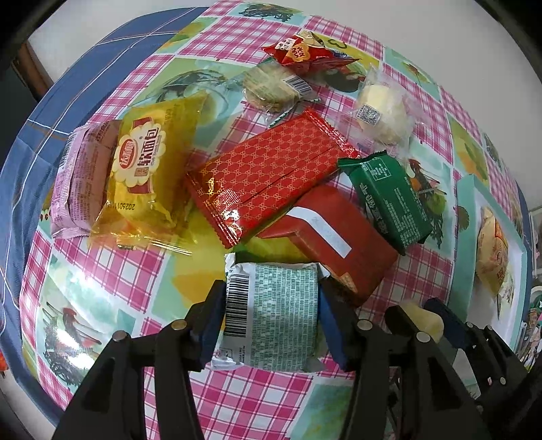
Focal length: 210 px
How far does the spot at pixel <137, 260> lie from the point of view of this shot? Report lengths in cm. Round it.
12 cm.

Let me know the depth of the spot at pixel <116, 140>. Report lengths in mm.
I'd estimate 130 mm.

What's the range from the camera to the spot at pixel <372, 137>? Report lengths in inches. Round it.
Its depth is about 6 in.

